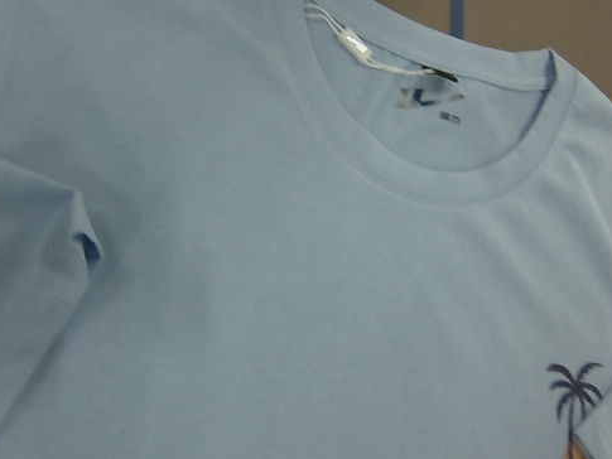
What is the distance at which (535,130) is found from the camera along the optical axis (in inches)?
13.75

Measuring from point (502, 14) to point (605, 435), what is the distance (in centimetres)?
24.7

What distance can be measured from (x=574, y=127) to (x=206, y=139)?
240 millimetres

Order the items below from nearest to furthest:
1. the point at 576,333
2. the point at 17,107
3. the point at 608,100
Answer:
the point at 17,107 < the point at 576,333 < the point at 608,100

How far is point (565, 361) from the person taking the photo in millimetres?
327

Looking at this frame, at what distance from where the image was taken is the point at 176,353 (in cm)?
23.2

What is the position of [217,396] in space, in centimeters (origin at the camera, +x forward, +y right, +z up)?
(23.7, -3.5, -6.7)

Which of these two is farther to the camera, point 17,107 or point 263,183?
point 263,183

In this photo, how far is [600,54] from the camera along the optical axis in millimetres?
393

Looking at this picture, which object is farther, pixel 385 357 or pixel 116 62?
pixel 385 357

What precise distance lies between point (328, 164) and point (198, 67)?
0.246 ft

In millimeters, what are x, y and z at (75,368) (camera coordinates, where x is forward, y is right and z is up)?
(215, -85, -51)

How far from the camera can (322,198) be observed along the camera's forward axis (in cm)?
27.4

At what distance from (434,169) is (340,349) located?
10.9 centimetres

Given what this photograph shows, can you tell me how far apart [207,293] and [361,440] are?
9.6 centimetres

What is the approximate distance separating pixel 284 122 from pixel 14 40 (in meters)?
0.117

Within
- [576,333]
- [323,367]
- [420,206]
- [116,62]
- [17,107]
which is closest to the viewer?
[17,107]

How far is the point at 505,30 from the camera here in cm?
35.3

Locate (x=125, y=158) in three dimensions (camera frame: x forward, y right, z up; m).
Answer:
(0.235, -0.073, 0.029)

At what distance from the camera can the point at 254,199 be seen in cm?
25.8

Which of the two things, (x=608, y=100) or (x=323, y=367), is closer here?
(x=323, y=367)

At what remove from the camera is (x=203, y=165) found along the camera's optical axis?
25.0 centimetres

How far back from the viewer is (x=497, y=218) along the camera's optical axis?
32.2 cm
